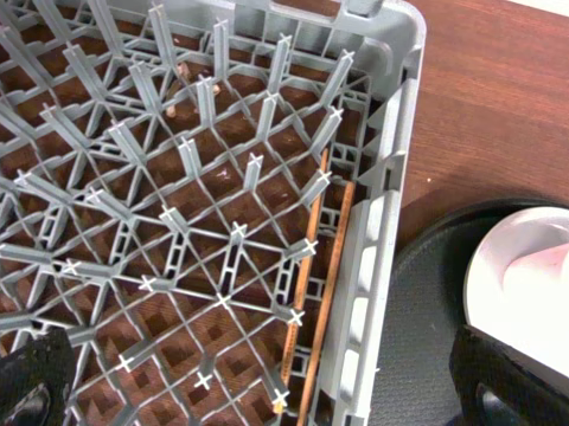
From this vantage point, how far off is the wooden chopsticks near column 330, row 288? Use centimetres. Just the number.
34.8
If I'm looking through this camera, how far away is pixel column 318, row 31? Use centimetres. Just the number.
37.7
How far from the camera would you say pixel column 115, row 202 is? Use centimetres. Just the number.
32.0
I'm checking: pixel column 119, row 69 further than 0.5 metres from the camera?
no
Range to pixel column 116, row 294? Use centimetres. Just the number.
33.1
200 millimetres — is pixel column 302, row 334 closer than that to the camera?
no
